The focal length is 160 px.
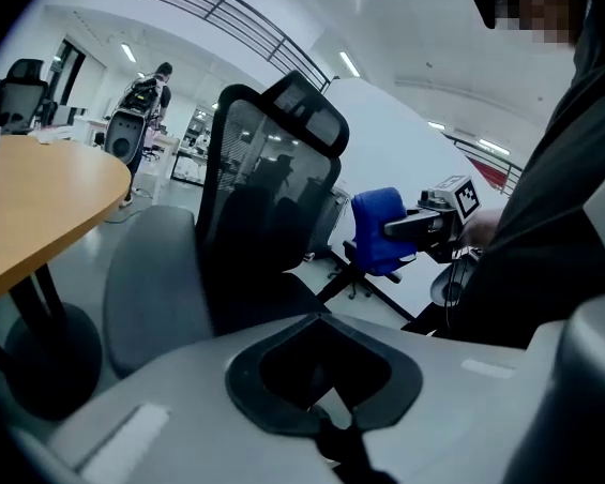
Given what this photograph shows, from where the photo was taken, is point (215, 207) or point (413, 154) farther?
point (413, 154)

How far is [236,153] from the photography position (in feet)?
1.330

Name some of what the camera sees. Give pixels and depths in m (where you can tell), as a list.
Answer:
- person (149, 95)
- cloth (380, 229): 0.243 m
- chair (262, 205): 0.508 m

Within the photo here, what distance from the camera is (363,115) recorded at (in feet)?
7.812

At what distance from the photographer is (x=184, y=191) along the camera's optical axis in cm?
244.0

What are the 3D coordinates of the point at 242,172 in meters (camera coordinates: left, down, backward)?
(0.176, -0.198, -0.435)

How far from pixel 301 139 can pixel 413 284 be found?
2.239m

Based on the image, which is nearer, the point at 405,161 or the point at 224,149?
the point at 224,149

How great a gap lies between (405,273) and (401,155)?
68.89 inches

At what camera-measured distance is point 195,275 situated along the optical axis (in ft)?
0.479

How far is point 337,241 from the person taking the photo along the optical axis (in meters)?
2.599

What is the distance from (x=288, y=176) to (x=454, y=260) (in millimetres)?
523

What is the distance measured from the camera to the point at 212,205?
0.414 m

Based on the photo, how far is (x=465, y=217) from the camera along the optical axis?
18.7 centimetres

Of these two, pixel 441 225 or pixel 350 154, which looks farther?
pixel 350 154

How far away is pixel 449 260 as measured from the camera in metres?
0.233

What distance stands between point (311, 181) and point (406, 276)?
2062mm

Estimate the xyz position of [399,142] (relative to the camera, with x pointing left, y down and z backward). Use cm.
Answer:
(-147.8, -153.2, -197.4)
